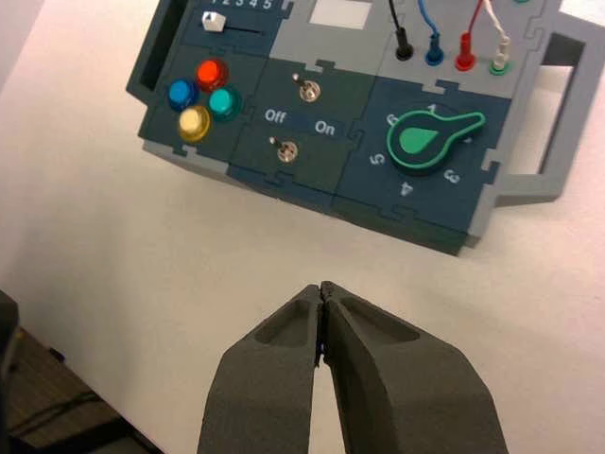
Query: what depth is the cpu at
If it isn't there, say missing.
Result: missing
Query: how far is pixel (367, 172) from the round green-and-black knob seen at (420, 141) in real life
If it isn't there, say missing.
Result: 0.045 m.
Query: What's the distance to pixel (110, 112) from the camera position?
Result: 0.521 m.
